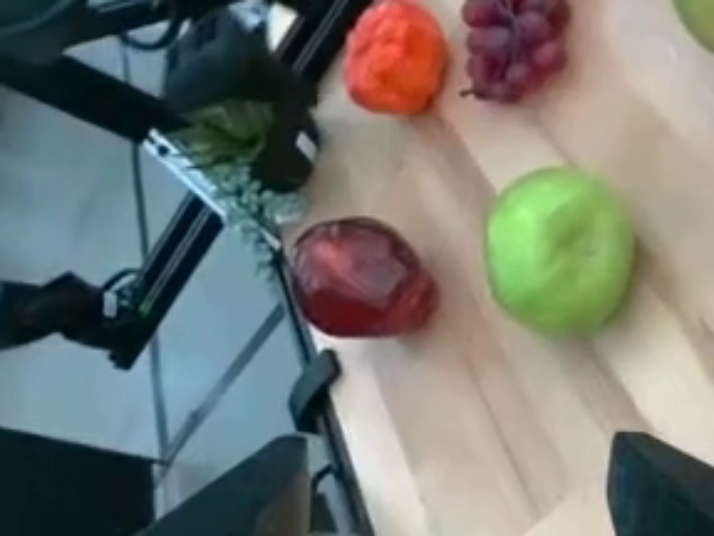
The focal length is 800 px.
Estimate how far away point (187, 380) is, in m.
2.746
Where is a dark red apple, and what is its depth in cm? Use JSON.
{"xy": [363, 284], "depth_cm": 46.6}
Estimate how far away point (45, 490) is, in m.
2.367
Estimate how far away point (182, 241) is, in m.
0.834
